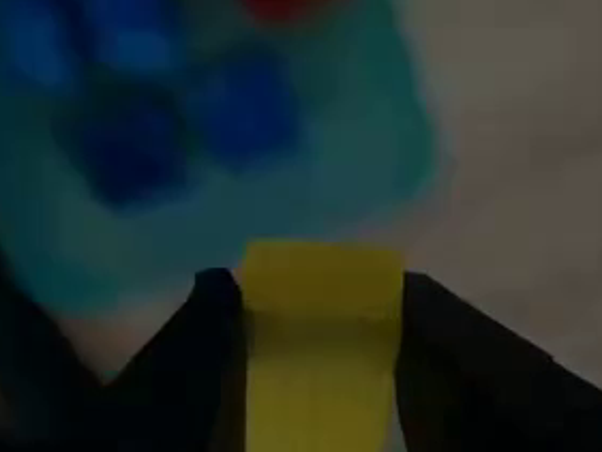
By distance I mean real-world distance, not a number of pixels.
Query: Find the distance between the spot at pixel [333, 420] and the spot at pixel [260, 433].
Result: 0.5 inches
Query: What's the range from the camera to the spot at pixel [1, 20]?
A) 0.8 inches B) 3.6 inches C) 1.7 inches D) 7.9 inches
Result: D) 7.9 inches
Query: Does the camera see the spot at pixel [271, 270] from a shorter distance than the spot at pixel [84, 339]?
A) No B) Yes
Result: B) Yes
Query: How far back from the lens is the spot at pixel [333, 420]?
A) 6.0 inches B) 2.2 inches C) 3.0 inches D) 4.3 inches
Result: D) 4.3 inches
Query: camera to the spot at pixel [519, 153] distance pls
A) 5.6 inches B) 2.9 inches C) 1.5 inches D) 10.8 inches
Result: D) 10.8 inches
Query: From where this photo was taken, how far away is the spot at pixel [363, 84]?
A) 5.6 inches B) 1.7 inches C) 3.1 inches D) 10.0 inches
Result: D) 10.0 inches
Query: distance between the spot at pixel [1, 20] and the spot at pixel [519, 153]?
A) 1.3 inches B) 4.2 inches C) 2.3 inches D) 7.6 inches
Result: D) 7.6 inches
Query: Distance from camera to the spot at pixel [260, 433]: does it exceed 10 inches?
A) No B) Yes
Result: A) No
